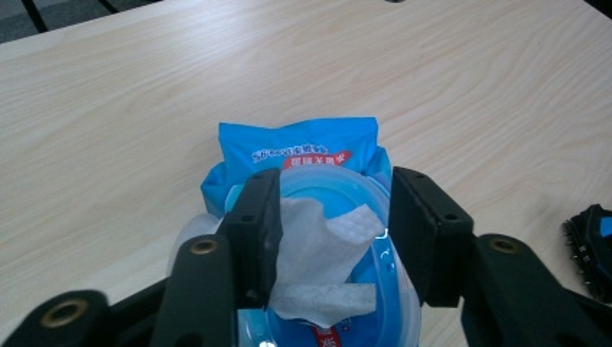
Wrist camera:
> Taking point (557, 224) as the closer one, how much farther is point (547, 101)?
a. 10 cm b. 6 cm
b
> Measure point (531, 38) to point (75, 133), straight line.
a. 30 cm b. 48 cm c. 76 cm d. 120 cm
b
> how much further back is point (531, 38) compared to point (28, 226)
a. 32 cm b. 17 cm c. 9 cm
b
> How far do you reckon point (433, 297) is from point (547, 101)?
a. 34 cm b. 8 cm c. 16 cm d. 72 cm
a
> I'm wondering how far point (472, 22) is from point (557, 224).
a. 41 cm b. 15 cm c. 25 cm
c
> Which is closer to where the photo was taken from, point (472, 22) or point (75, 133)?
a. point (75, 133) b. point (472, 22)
a
